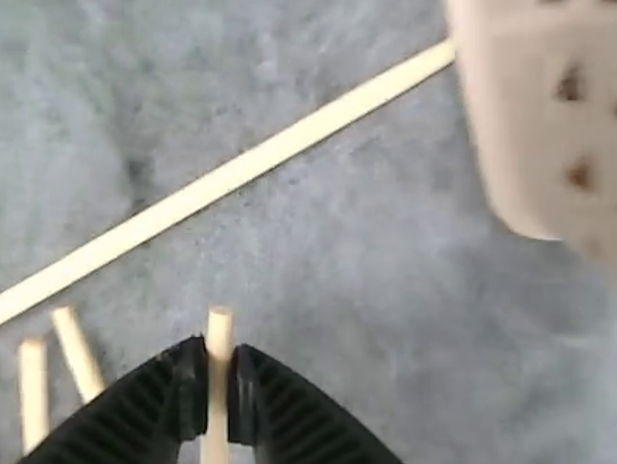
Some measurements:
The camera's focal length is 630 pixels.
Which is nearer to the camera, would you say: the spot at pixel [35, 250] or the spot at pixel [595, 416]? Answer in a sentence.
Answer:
Between the spot at pixel [35, 250] and the spot at pixel [595, 416], the one more in the foreground is the spot at pixel [35, 250].
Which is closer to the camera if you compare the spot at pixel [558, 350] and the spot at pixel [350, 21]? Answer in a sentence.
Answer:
Looking at the spot at pixel [558, 350] and the spot at pixel [350, 21], what sits nearer the lens is the spot at pixel [350, 21].
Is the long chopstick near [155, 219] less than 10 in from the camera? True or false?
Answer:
True
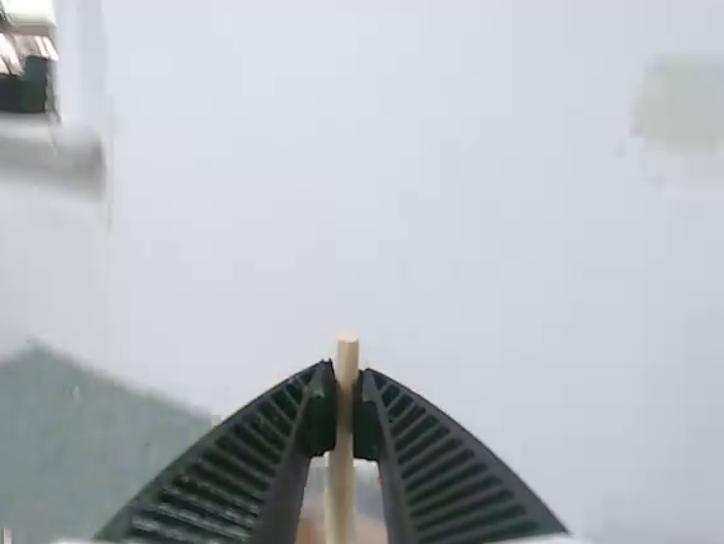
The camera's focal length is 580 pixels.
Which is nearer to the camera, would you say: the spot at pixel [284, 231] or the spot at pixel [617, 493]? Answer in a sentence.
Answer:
Between the spot at pixel [284, 231] and the spot at pixel [617, 493], the one more in the foreground is the spot at pixel [617, 493].
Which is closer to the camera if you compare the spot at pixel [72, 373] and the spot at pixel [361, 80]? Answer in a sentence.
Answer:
Looking at the spot at pixel [72, 373] and the spot at pixel [361, 80], what sits nearer the lens is the spot at pixel [361, 80].
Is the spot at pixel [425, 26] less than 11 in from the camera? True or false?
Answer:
False
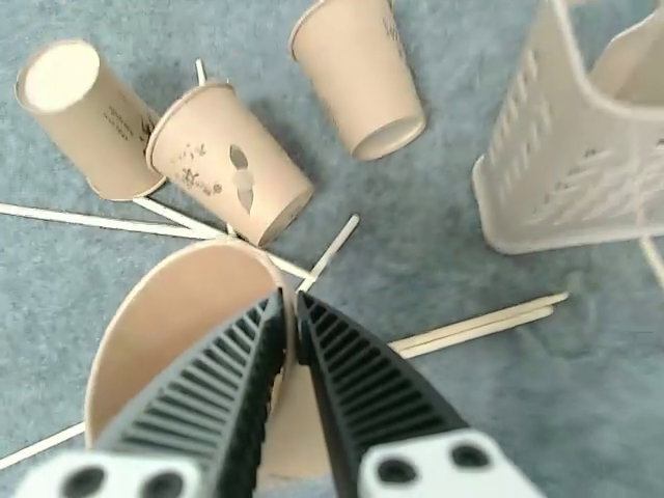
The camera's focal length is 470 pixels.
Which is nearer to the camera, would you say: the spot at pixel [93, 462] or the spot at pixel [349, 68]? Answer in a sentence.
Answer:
Between the spot at pixel [93, 462] and the spot at pixel [349, 68], the one more in the foreground is the spot at pixel [93, 462].
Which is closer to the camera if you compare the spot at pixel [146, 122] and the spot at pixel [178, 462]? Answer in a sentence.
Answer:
Looking at the spot at pixel [146, 122] and the spot at pixel [178, 462], what sits nearer the lens is the spot at pixel [178, 462].
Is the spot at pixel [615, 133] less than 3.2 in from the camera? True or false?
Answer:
False
